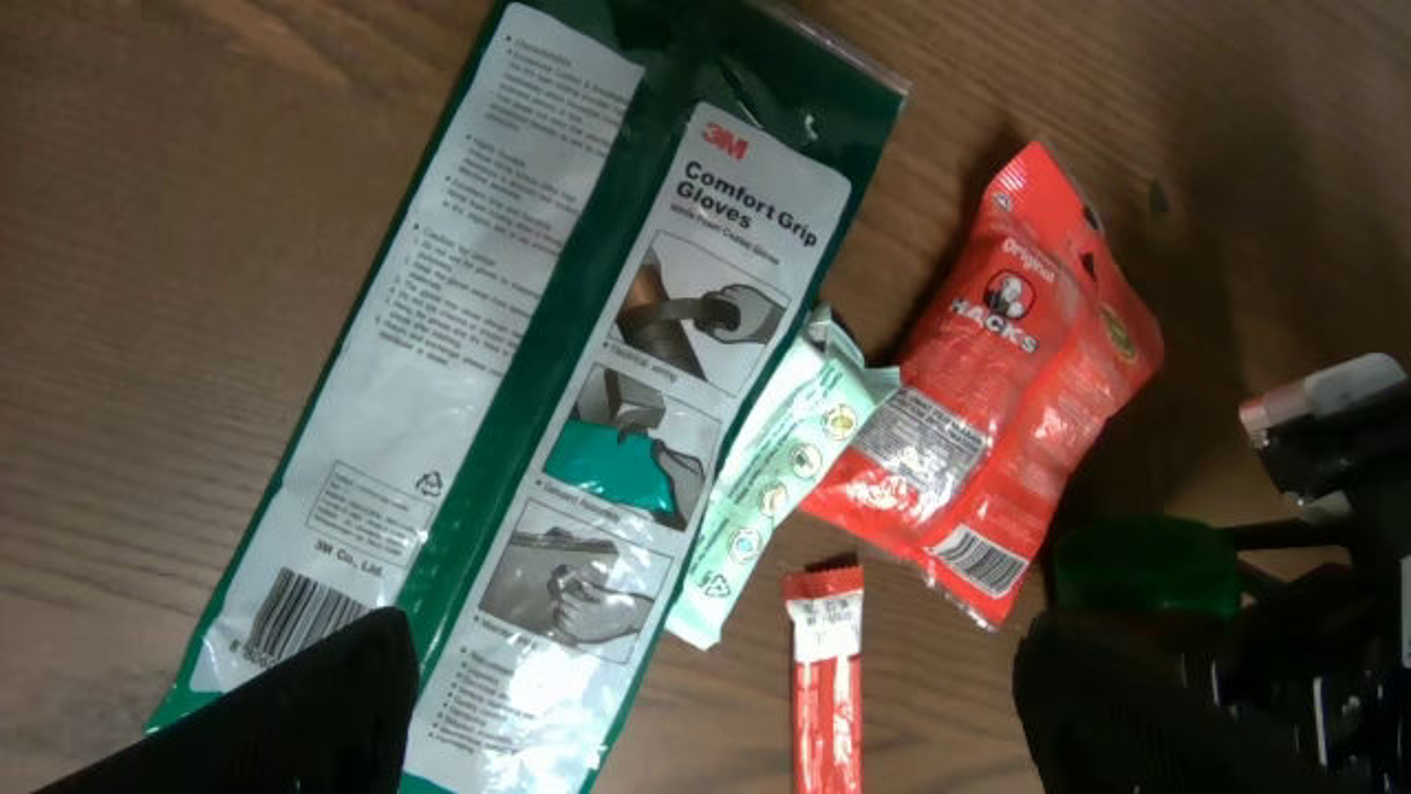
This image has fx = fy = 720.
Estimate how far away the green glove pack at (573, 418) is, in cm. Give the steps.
True size: about 12.6 cm
Edges: (353, 313), (709, 484)
Size in pixels = sqrt((709 - 353)^2 + (484 - 313)^2) = 395 px
Depth = focal length * true size / size in pixels = 720 * 12.6 / 395 = 23.0 cm
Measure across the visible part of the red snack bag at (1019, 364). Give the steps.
True size: about 15.3 cm
Edges: (902, 557), (1099, 233)
Size in pixels = sqrt((1099 - 902)^2 + (557 - 233)^2) = 379 px
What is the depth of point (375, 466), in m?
0.226
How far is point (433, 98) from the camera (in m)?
0.235
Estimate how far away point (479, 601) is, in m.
0.226
